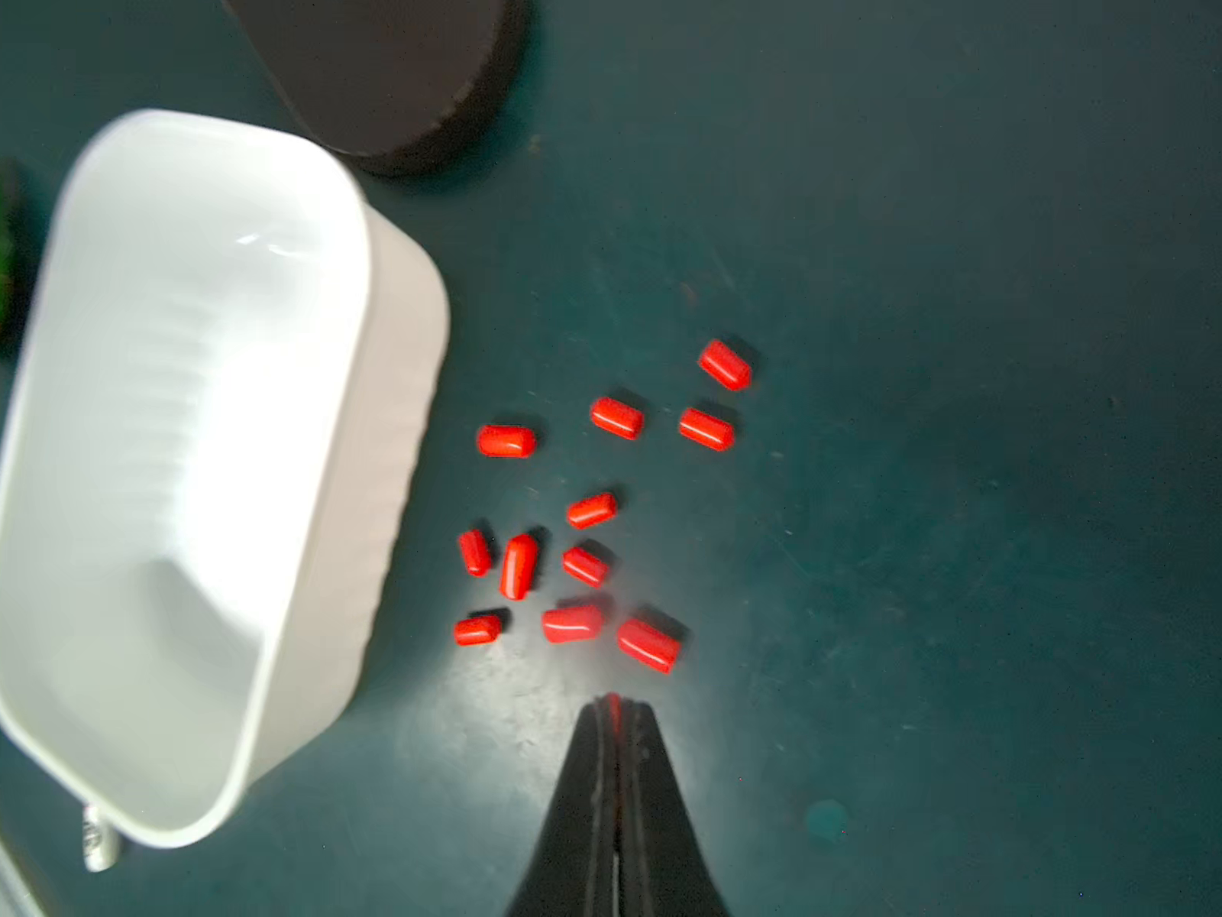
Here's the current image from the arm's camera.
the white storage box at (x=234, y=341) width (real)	18.4 cm
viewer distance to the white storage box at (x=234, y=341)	28.1 cm
